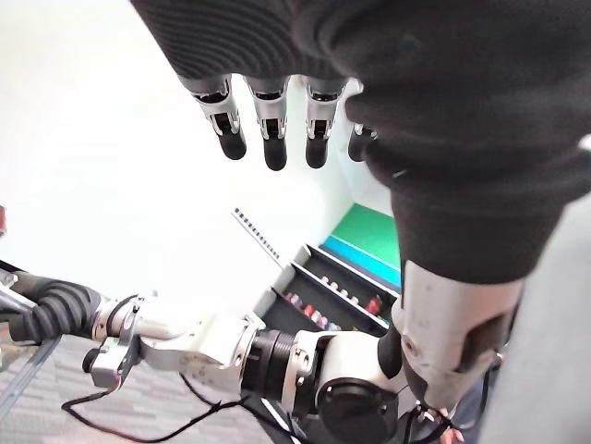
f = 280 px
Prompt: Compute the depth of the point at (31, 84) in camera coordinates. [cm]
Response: 116 centimetres

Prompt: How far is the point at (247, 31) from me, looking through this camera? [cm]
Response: 6 centimetres

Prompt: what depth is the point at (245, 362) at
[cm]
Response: 28 centimetres

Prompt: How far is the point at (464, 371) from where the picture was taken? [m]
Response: 0.15 metres

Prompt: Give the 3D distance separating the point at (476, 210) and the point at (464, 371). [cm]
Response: 12 centimetres

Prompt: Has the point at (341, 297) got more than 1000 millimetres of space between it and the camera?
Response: Yes

